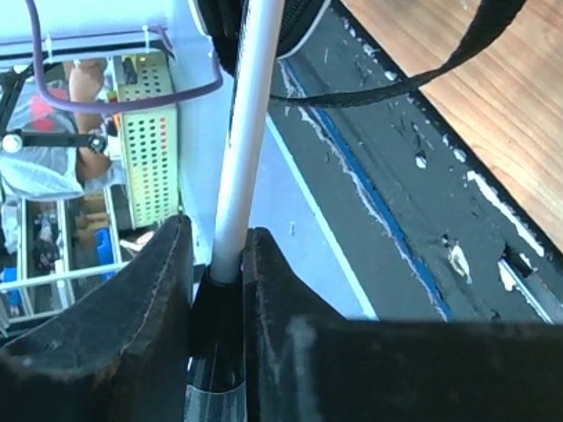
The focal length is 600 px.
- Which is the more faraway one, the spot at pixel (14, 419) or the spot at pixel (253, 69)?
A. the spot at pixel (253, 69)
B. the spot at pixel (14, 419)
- A
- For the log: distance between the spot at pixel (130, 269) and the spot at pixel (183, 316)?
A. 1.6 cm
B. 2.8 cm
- A
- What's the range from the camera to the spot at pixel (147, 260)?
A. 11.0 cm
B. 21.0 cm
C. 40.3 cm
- A
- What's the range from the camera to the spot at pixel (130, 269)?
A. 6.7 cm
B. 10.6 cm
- B
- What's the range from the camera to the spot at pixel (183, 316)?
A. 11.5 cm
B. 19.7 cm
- A
